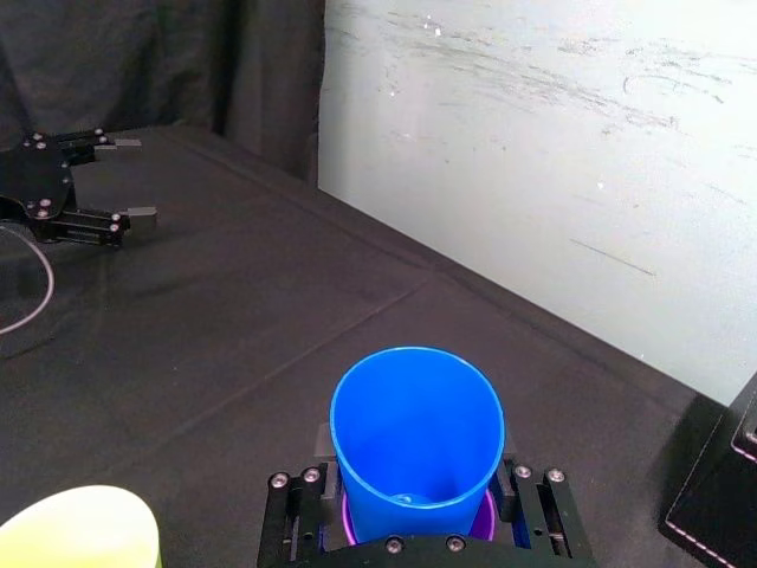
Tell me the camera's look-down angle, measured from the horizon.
35 degrees

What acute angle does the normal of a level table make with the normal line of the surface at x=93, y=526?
80 degrees

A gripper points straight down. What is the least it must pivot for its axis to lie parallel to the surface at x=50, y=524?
14 degrees

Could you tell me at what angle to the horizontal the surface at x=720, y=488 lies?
90 degrees

